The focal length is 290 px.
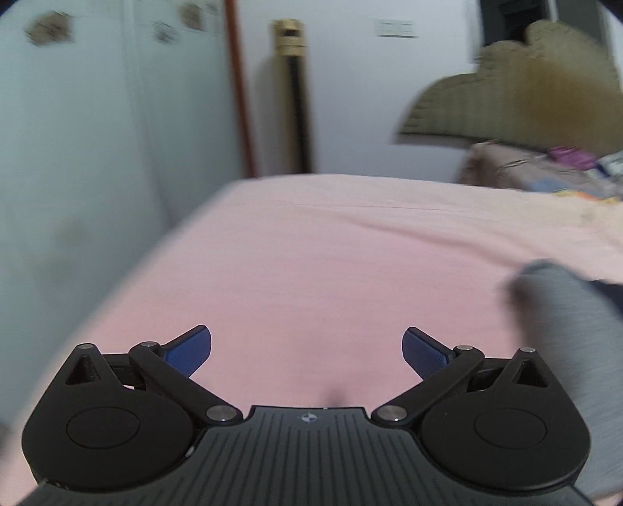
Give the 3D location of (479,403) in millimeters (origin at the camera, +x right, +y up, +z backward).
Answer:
(44, -37, -58)

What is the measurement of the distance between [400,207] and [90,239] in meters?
0.65

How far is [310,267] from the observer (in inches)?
14.61

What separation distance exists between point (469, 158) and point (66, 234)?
1.52 metres

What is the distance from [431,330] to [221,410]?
25.5 centimetres

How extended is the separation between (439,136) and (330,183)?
942 millimetres

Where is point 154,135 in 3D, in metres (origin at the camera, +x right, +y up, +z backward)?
(-0.441, 0.360, -0.703)

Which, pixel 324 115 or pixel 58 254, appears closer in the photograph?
pixel 58 254

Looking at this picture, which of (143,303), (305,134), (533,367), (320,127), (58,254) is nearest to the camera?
(533,367)

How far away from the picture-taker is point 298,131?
43.91 inches

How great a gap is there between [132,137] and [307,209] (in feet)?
1.71

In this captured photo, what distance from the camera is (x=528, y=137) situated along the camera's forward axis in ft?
3.43

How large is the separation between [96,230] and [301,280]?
0.51m

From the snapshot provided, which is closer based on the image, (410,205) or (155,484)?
(155,484)

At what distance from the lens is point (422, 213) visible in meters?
0.47

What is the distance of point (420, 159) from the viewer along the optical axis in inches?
50.70

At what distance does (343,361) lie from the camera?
25.5 centimetres

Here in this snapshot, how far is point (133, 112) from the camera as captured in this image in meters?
0.59

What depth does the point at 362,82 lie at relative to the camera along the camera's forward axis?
1.14 meters

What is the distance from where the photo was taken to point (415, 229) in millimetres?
421

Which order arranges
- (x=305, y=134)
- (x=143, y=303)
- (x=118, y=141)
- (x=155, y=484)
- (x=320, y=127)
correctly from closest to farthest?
(x=155, y=484)
(x=143, y=303)
(x=118, y=141)
(x=305, y=134)
(x=320, y=127)

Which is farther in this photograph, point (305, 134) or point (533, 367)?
point (305, 134)

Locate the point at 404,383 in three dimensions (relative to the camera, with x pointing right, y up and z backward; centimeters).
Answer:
(8.5, -10.7, -22.7)
